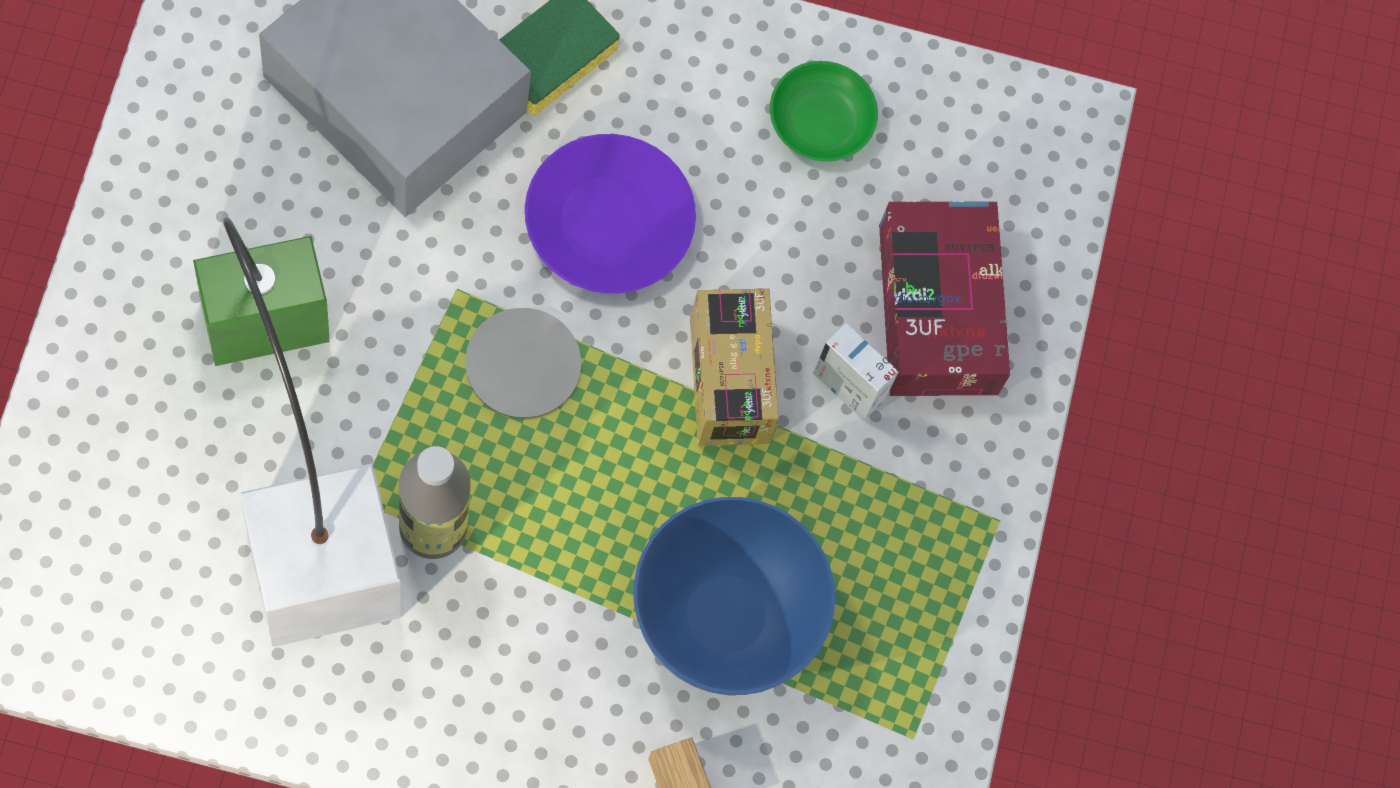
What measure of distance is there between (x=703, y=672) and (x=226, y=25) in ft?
2.467

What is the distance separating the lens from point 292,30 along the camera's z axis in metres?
2.644

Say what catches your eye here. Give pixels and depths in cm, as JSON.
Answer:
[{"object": "box", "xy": [397, 86], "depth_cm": 263.7}]

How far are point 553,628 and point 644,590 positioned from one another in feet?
0.299

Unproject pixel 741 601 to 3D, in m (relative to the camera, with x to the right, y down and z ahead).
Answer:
(0.037, 0.183, 2.611)

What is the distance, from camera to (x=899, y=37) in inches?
110.38

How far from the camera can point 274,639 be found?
2535 mm

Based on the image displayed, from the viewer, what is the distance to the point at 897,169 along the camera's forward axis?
2761mm

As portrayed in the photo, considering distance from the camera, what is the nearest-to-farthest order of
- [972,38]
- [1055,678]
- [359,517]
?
[359,517] → [1055,678] → [972,38]

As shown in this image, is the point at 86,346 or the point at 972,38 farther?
the point at 972,38

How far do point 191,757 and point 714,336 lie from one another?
0.582 metres

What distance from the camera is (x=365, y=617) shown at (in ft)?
8.349

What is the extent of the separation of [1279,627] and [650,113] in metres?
1.180

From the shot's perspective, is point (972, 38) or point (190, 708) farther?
point (972, 38)

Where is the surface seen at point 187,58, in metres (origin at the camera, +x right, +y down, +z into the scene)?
(-0.473, -0.310, 2.727)

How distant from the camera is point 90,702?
8.306 feet

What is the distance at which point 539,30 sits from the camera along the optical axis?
2.735 m

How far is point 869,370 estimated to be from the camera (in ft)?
8.539
